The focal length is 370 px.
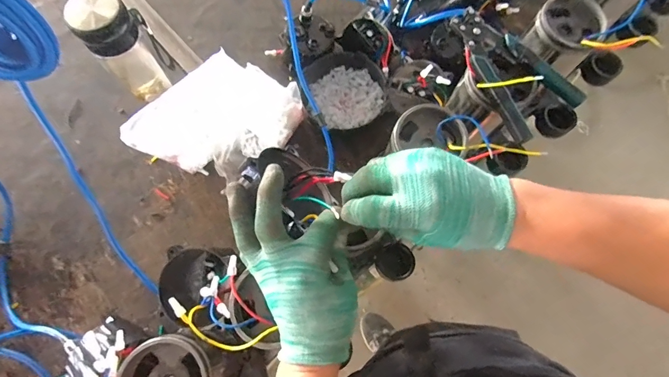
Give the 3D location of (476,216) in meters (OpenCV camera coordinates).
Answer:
(0.118, 0.023, 0.309)

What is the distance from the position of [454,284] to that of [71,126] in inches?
48.34

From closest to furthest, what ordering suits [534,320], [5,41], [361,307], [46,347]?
1. [5,41]
2. [46,347]
3. [361,307]
4. [534,320]

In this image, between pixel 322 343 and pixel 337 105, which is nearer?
pixel 322 343

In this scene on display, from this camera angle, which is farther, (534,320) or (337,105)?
(534,320)

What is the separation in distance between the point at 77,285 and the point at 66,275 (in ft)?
0.074

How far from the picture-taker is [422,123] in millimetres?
459

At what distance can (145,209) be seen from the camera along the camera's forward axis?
59.2cm

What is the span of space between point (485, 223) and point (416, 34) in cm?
47.8

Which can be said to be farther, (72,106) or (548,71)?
(72,106)

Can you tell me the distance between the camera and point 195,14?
712 millimetres

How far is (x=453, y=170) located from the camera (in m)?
0.313

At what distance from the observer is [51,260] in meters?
0.558

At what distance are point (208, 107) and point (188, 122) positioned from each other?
1.61 inches

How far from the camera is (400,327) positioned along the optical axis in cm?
127.1

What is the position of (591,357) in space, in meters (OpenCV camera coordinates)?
(0.920, 0.604, 1.328)

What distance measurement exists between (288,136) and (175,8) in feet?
1.171

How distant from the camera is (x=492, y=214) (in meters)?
0.315

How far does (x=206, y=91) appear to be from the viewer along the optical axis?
604 mm

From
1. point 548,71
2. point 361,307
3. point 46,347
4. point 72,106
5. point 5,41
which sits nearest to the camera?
point 5,41

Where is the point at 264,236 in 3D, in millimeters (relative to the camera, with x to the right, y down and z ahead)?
(-59, 40, 311)

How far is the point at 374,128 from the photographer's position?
622 millimetres

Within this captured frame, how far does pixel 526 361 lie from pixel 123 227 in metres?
0.577
